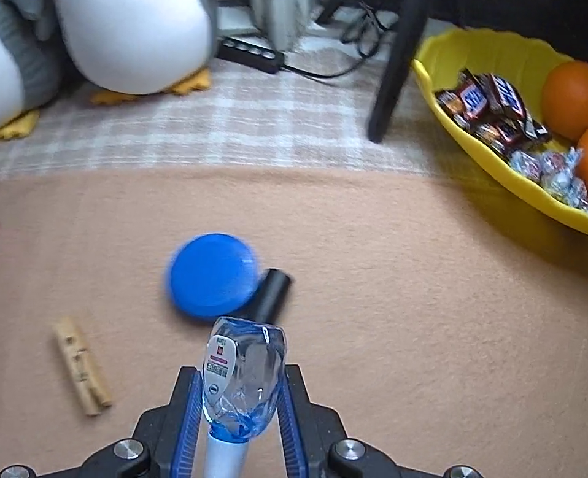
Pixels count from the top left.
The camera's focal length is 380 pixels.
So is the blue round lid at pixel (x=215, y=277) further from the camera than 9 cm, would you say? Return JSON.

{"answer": true}

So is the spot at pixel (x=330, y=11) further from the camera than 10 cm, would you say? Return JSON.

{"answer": true}

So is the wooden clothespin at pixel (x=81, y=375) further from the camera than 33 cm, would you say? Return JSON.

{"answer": false}

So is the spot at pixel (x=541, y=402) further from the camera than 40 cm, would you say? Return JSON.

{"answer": false}

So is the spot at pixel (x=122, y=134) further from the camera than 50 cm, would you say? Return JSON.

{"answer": false}

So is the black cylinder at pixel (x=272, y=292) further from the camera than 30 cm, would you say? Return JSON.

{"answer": false}

